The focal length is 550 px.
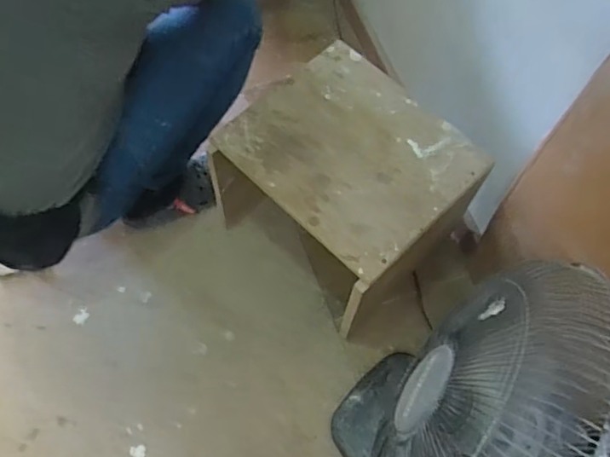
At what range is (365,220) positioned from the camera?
0.837 meters

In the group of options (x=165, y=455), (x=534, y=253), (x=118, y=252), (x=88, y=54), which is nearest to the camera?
(x=88, y=54)

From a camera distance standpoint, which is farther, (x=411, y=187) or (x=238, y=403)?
(x=238, y=403)

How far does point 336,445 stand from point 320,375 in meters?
0.130

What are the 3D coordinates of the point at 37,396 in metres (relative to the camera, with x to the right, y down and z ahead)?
(-0.507, 0.319, 1.051)

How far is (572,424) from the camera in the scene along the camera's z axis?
44.6 cm

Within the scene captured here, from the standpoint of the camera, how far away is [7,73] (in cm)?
69.7

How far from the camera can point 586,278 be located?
551 mm

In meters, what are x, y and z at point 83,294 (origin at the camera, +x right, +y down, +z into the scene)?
(-0.449, 0.134, 1.120)

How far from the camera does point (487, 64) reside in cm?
93.5

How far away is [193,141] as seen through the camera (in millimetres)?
1009

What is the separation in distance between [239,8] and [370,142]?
297mm

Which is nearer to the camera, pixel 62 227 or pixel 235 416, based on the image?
pixel 62 227

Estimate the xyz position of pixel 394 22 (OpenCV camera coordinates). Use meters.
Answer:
(0.193, -0.445, 1.197)

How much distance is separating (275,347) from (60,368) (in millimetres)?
415

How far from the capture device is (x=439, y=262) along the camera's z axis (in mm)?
1126

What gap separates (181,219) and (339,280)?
357 mm

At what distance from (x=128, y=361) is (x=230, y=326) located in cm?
20.6

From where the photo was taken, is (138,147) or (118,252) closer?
(138,147)

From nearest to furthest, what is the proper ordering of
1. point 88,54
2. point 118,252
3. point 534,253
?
1. point 88,54
2. point 534,253
3. point 118,252

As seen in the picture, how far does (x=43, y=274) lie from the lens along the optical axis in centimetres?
113.1

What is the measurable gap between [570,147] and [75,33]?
629 mm

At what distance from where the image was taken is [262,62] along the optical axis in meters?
1.359
